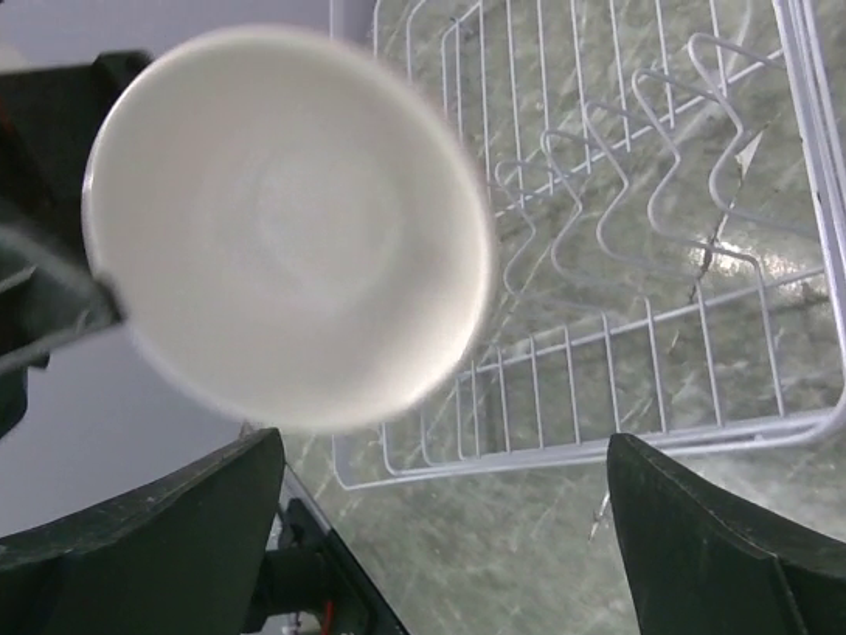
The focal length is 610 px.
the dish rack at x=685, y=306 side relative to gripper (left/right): right
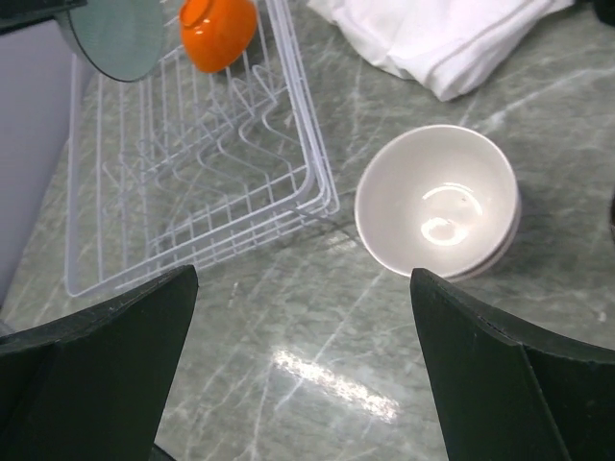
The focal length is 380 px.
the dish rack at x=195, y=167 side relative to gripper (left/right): left
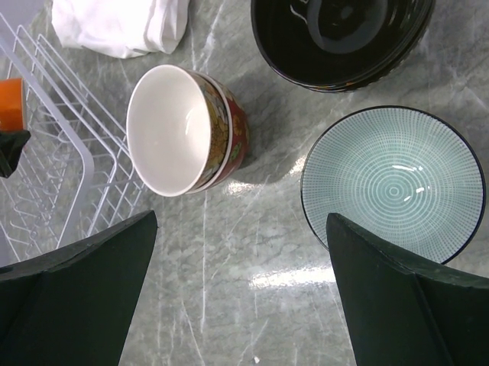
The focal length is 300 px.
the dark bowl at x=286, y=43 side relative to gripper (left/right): right
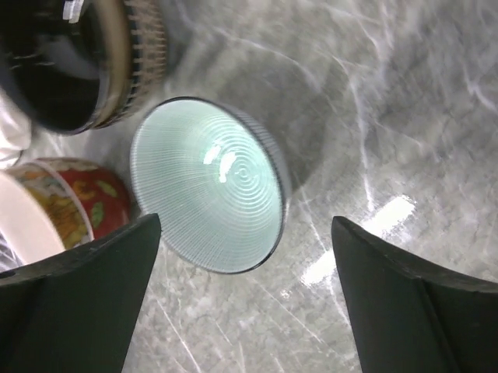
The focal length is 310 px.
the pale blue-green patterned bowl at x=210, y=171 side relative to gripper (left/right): left
